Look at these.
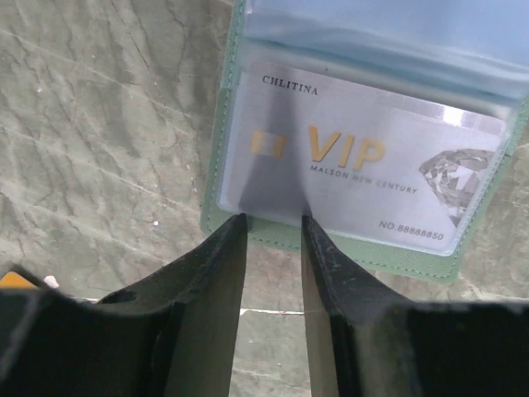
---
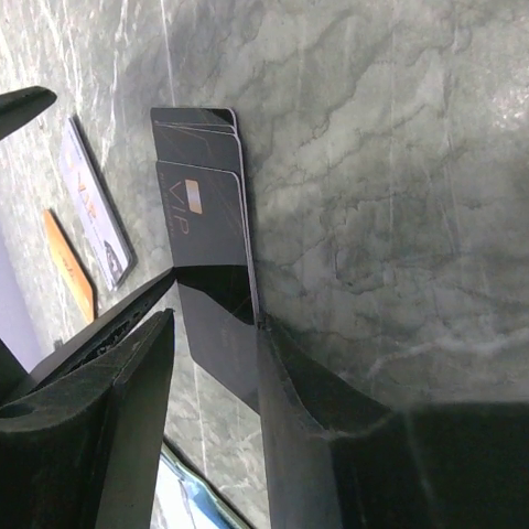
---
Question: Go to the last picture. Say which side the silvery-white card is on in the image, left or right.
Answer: left

